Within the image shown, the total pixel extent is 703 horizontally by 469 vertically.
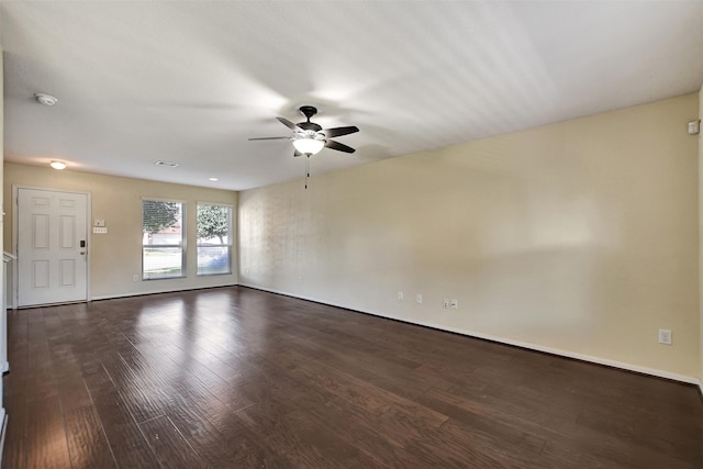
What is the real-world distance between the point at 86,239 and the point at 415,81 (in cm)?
635

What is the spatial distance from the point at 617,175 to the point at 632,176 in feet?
0.33

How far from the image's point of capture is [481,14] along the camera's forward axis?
170 cm

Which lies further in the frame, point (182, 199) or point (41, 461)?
point (182, 199)

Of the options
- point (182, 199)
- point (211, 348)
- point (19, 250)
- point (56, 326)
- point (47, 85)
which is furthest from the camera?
point (182, 199)

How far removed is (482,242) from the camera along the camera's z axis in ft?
12.1

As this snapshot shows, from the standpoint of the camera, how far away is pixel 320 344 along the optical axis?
350cm

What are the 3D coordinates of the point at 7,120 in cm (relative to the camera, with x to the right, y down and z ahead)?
(-343, -114, 307)

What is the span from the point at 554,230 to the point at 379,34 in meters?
2.61

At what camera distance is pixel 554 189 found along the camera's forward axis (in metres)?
3.18

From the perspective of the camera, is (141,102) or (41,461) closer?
(41,461)

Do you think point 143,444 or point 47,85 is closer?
point 143,444

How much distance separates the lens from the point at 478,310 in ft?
12.2

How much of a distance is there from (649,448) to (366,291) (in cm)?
354

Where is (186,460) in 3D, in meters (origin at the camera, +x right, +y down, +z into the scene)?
(-0.89, 1.22, 1.66)

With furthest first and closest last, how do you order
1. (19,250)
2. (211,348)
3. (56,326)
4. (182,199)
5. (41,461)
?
(182,199)
(19,250)
(56,326)
(211,348)
(41,461)

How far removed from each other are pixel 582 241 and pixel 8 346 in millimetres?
5982

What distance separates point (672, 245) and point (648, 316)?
0.65 m

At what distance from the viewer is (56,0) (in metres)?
1.57

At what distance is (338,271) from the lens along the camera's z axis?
17.7 ft

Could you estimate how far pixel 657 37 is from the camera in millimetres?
1862

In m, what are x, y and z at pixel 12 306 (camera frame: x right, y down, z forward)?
(-5.39, 1.15, 4.90)

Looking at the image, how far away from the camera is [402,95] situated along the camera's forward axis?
2.62 metres
